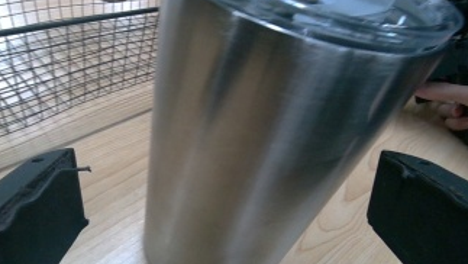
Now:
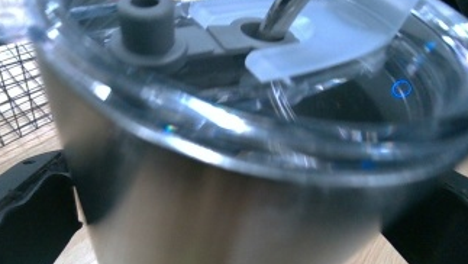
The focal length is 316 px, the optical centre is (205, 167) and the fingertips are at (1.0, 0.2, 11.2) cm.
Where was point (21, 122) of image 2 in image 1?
[26, 113]
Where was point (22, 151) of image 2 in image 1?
[27, 140]
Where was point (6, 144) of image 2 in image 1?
[11, 132]
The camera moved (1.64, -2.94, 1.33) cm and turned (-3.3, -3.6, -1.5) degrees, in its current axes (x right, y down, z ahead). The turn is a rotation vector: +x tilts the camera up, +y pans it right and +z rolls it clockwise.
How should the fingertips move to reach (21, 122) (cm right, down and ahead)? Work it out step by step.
Same point in image 1: (26, 113)
Lens distortion: small
Corrected for the turn = (26, 113) rotated by (3.3, 3.6, 1.5) degrees = (51, 92)
Parallax in x = 51 - 21 = 30 px
Pixels from centre = 51 - 205 = -154 px
Depth = (focal length * move right - pixels from centre * move ahead) / parallax = (316 * 1.64 - (-154) * 1.33) / 30 = (518.24 - (-204.82)) / 30 = 723.06 / 30 = 24.1 cm
Right of the camera: about -14.3 cm
Down from the camera: about -3.4 cm
Offset = (right, down, depth) - fingertips = (-14.3, -3.4, 24.1) - (1.0, 0.2, 11.2) = (-15.3, -3.6, 12.9) cm
Between the fingers? no
